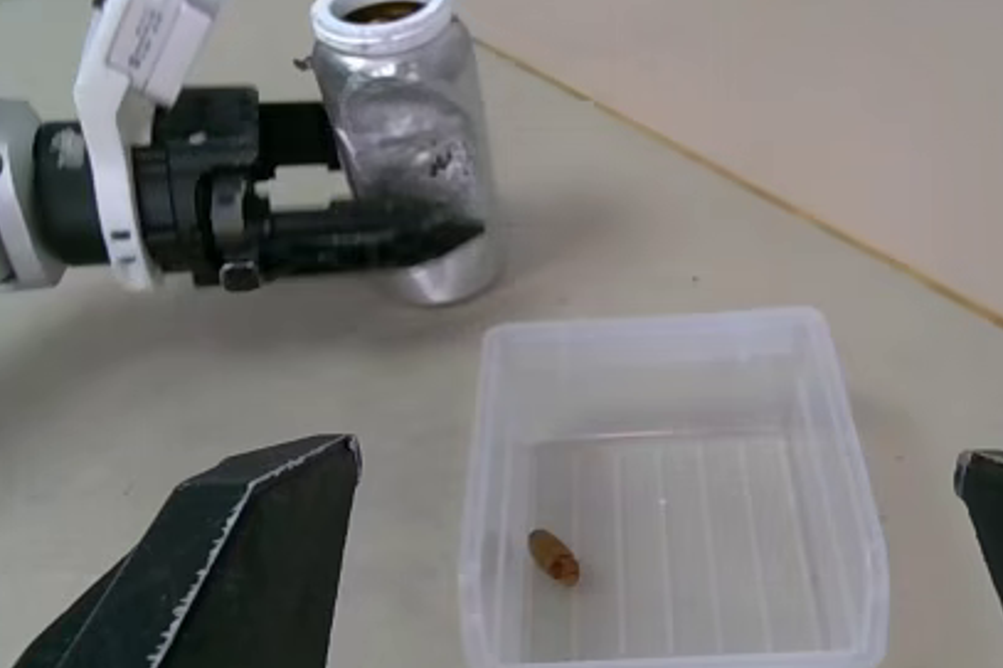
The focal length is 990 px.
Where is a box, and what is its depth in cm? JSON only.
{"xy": [683, 449], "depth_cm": 30.5}
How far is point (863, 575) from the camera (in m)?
0.257
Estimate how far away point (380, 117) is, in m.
0.316
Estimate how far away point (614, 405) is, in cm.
31.5
